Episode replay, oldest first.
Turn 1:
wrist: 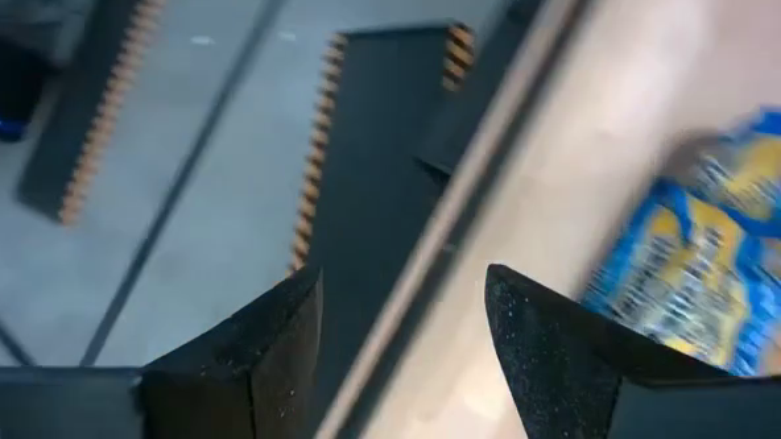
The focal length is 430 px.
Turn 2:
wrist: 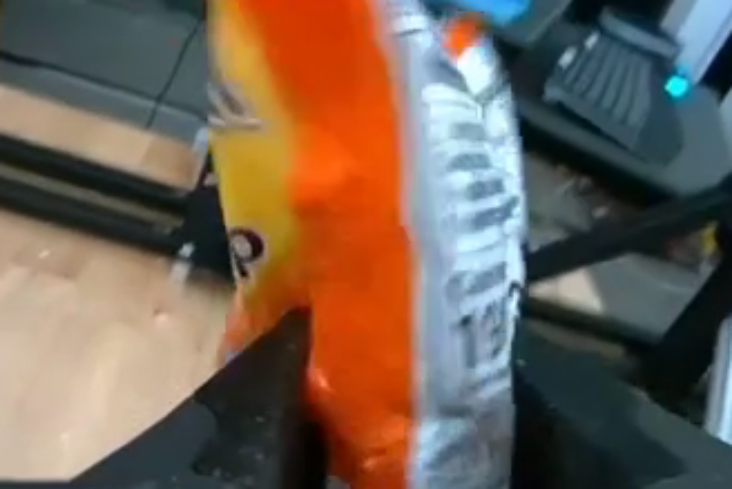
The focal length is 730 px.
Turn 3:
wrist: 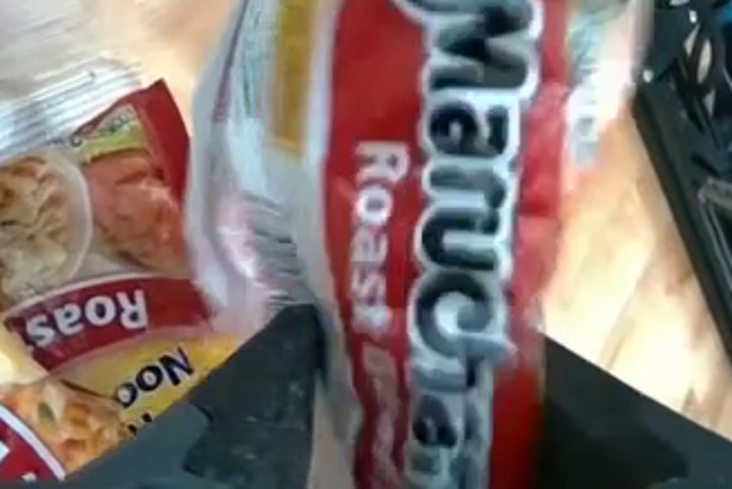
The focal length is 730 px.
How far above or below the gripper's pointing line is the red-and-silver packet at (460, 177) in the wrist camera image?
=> up 34 millimeters
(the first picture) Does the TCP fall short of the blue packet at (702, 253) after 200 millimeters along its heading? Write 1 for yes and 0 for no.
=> 0
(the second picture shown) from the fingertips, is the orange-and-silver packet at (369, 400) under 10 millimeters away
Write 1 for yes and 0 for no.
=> 0
